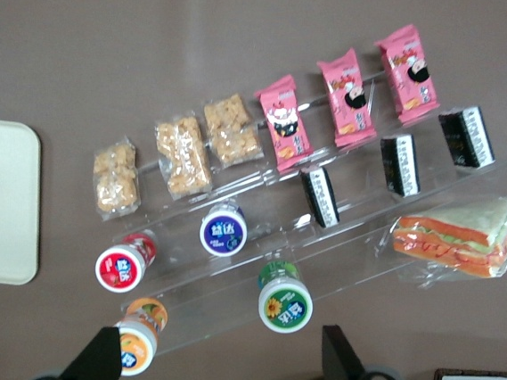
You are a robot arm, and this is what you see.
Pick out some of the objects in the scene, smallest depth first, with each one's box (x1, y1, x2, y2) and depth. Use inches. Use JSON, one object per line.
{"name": "white jar with green lid", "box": [258, 260, 313, 334], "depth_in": 13.7}
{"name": "white jar with orange lid", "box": [116, 298, 168, 376], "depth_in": 15.2}
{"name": "white jar with blue lid", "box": [200, 199, 248, 257], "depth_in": 15.8}
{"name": "white jar with red lid", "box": [95, 231, 156, 293], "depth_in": 16.0}
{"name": "pink snack package", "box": [375, 25, 439, 124], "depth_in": 18.6}
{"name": "pink snack package", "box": [317, 48, 377, 146], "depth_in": 18.7}
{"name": "pink snack package", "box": [255, 75, 313, 171], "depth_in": 18.8}

